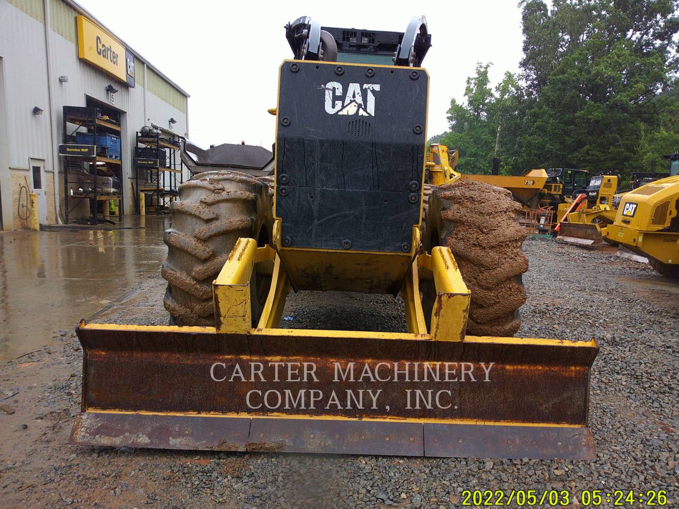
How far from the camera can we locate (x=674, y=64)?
3497 centimetres

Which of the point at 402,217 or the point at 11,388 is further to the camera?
the point at 11,388

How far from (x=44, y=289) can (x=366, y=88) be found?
5936 millimetres

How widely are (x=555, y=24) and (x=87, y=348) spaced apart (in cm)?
4287

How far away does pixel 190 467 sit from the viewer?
2484 mm

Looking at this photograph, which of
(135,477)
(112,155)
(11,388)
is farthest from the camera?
(112,155)

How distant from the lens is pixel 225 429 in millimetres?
2602

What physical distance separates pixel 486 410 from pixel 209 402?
4.97ft

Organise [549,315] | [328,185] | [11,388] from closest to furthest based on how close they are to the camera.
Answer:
1. [328,185]
2. [11,388]
3. [549,315]

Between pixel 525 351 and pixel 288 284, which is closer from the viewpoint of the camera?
pixel 525 351

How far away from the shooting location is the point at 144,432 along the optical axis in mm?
2578

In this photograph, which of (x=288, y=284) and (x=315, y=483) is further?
(x=288, y=284)

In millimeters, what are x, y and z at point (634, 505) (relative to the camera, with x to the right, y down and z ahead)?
(1407, 1196, 2311)

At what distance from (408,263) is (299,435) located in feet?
4.14

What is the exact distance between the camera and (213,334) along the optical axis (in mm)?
2623

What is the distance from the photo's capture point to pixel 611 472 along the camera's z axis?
2535mm

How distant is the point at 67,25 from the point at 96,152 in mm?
4439

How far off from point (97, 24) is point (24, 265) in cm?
1494

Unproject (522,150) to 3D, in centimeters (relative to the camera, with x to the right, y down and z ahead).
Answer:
(1316, -747, 3484)

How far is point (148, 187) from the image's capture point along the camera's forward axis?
24.5 metres

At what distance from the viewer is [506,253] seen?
3203mm

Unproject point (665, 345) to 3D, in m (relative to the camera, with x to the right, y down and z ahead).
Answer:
(3.27, 0.91, 4.88)

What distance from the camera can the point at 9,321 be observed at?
516 cm
